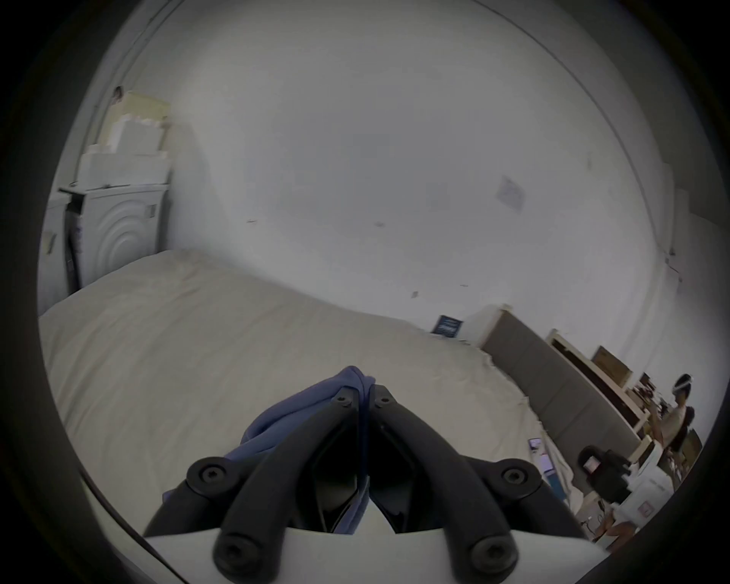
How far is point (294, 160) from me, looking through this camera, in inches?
35.8 inches
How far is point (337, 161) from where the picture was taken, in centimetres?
92.9 centimetres
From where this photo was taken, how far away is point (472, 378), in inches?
34.7 inches
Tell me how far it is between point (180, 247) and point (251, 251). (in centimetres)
54.4 centimetres
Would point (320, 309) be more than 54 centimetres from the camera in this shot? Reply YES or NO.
YES
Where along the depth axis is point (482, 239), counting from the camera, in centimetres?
111.0 centimetres
